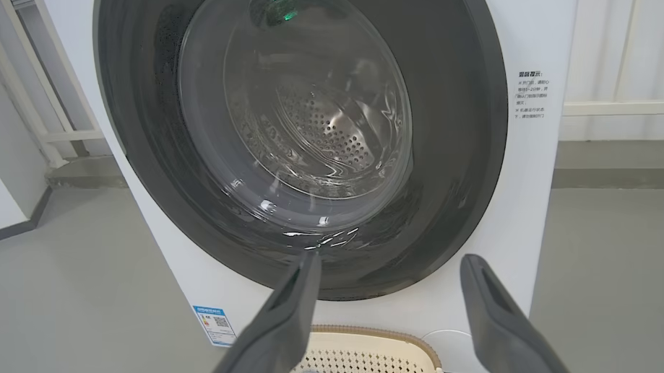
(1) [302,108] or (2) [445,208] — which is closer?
(2) [445,208]

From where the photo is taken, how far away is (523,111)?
0.334m

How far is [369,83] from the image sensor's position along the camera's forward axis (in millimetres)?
405

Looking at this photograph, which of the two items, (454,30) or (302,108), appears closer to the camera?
(454,30)

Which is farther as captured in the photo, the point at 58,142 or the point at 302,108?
the point at 58,142

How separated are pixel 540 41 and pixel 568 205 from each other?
0.814 meters

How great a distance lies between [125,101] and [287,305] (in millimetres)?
459

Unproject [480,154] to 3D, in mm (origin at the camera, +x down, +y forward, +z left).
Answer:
(-30, 317, -138)

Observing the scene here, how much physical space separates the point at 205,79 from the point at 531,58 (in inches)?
14.49

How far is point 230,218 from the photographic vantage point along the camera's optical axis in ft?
1.650

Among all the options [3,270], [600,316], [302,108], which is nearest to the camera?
[302,108]

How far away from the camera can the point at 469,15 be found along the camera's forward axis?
0.267 m

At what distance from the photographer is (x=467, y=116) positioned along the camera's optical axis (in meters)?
0.310

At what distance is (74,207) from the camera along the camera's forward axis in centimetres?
148.8

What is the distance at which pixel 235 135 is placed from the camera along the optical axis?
503 mm

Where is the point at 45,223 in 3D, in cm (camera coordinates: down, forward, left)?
(14.0, 144.1, 106.8)

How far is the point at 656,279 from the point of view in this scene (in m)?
0.634

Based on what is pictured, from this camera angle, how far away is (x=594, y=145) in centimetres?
108.9

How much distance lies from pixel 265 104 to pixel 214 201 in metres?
0.148

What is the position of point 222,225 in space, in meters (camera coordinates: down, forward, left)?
(0.054, 0.505, 0.146)

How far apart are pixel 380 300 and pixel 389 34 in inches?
14.18

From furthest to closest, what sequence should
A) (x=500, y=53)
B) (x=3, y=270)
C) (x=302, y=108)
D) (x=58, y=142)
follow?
(x=58, y=142), (x=3, y=270), (x=302, y=108), (x=500, y=53)

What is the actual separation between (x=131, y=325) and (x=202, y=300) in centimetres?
30.4
